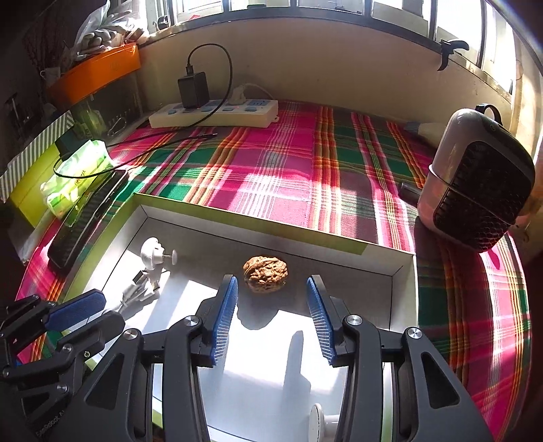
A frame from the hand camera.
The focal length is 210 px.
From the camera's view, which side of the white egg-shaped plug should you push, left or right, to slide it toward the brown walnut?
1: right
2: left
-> 2
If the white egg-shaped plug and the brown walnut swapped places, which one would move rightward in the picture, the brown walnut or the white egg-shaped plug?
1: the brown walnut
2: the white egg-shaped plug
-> 2
